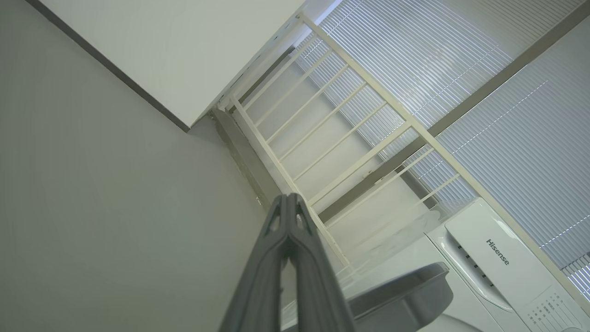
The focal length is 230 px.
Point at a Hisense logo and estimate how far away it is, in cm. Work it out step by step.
Location: (490, 243)
Endpoints: (487, 239), (508, 264)
Size in the image = √((508 - 487)² + (264 - 239)²) = 33 px
True size ≈ 5.1 cm
Depth = focal length · true size / size in the image = 230 · 5.1 / 33 = 35.5 cm
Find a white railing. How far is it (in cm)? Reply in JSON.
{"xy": [314, 199], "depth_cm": 123.1}
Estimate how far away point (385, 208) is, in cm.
113.1
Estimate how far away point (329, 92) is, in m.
1.266
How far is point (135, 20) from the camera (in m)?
1.037
